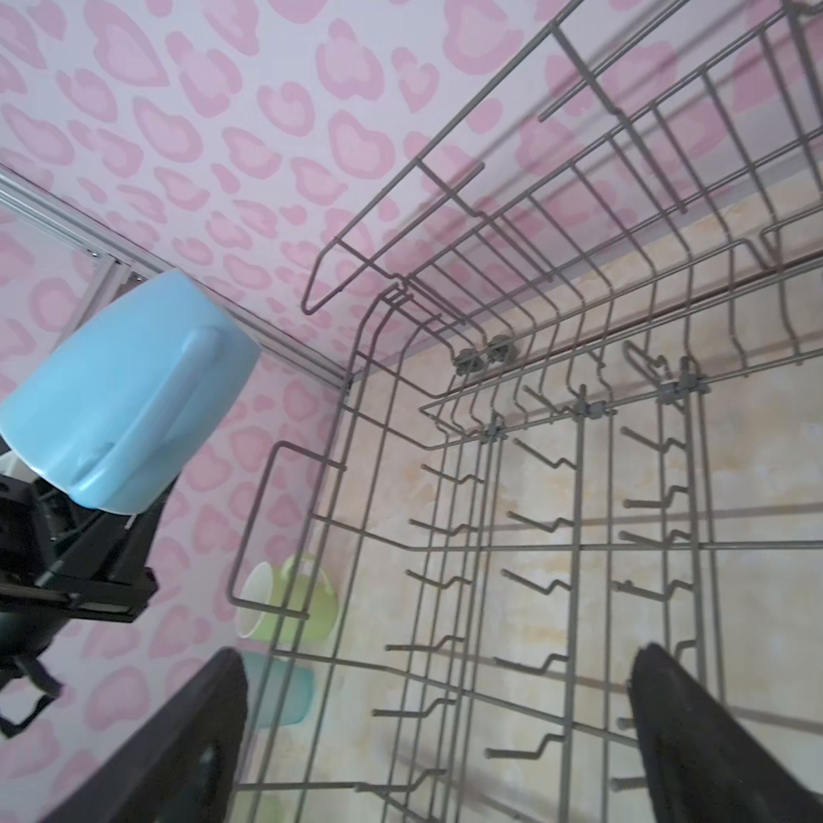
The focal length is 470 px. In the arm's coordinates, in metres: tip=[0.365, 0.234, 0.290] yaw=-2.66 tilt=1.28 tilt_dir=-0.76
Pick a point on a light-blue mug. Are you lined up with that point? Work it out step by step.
Light-blue mug: pixel (120, 405)
Going straight down, the gripper lands at: (817, 749)
Offset right in the image: about -0.140 m
Offset up in the image: about 0.115 m
Image right, in the arm's axes = (cos(yaw), sin(yaw)) = (cos(-2.66), sin(-2.66)) = (-0.886, -0.463)
Image up, in the arm's axes = (-sin(yaw), cos(yaw)) = (0.463, -0.886)
Move = offset right * image right + offset up * image up = -0.140 * (-0.886, -0.463) + 0.115 * (0.463, -0.886) = (0.177, -0.037) m
Goal = tip + move = (0.365, 0.234) + (0.177, -0.037) = (0.542, 0.197) m
Length of the move = sqrt(0.177^2 + (-0.037)^2) = 0.181 m
Lined up (within 0.02 m)? 0.181 >= 0.02, so no
